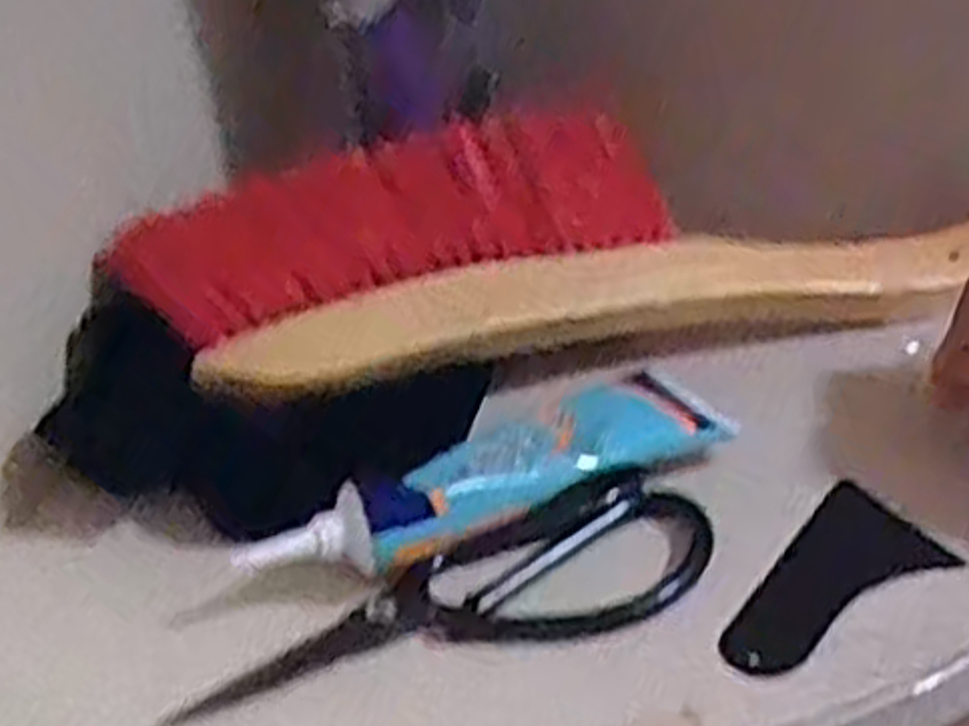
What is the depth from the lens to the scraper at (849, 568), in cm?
43.7
